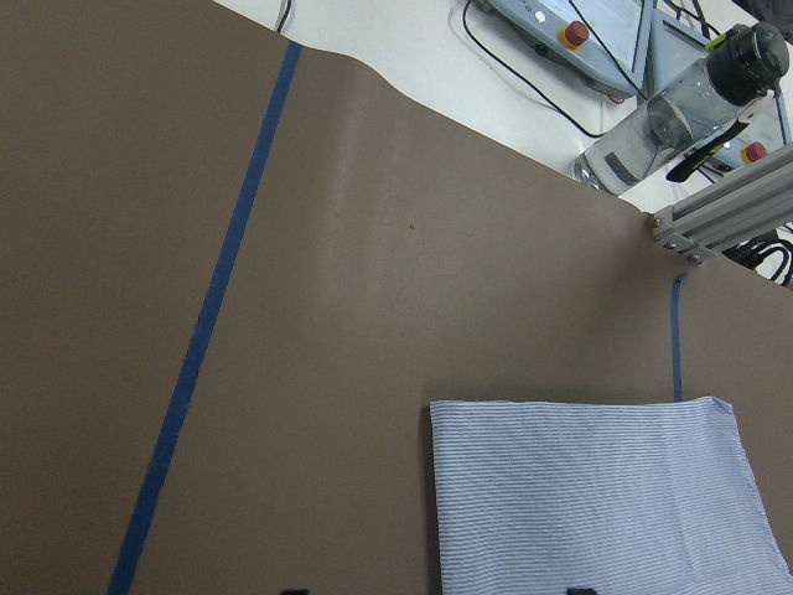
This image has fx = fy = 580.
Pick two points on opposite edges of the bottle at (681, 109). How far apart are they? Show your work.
Real size ~ 6.5 cm
Opposite edges: (665, 86), (701, 139)
Size in the image = sqrt((701 - 665)**2 + (139 - 86)**2) = 64 px
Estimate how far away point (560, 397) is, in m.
0.447
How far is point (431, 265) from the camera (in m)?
0.432
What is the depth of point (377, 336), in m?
0.392
